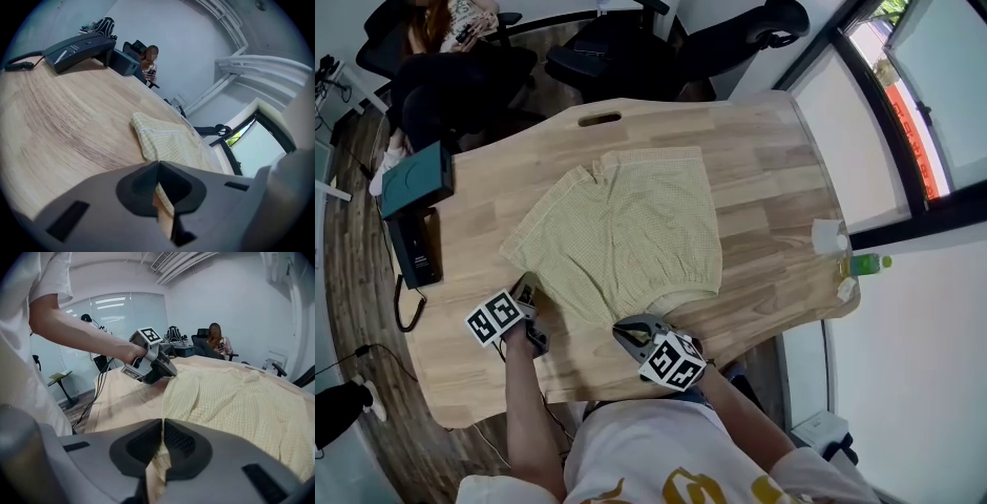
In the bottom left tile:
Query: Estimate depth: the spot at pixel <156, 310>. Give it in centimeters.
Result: 212 centimeters
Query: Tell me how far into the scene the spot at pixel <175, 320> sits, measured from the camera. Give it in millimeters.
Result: 2151 millimeters
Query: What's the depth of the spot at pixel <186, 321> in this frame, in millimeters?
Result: 1886 millimeters
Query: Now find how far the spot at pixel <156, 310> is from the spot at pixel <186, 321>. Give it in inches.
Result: 39 inches
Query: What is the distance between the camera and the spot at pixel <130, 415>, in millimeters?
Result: 184 millimeters
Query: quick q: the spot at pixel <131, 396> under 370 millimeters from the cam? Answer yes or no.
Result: yes
